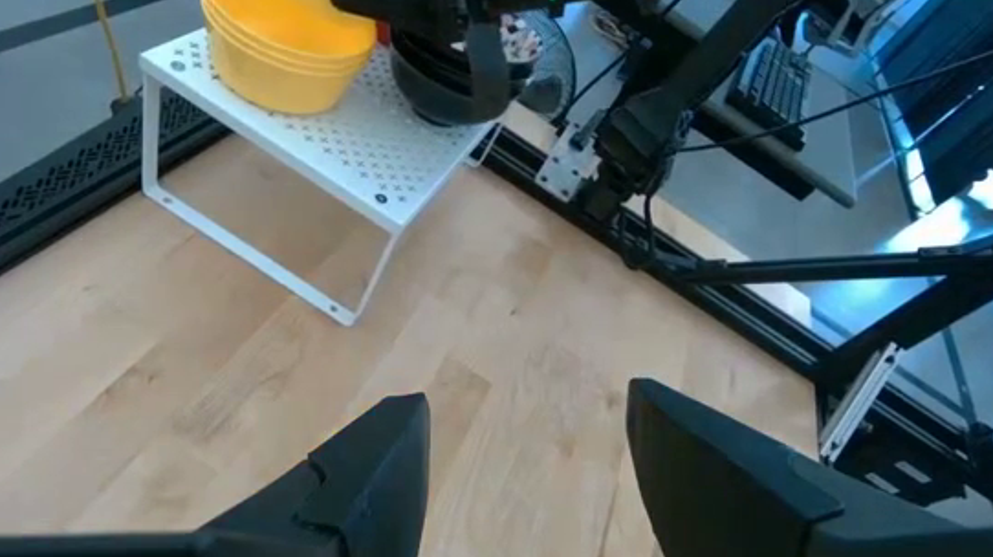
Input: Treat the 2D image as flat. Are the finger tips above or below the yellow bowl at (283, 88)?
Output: below
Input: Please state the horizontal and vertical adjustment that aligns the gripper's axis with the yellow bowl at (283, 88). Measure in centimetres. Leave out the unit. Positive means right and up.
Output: (-13.7, 5.2)
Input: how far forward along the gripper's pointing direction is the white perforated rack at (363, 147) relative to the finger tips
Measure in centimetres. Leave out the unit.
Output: 35.8
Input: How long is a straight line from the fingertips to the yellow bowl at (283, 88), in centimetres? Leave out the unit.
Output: 35.9
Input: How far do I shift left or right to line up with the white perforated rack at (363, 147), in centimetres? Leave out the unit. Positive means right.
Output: -9.0
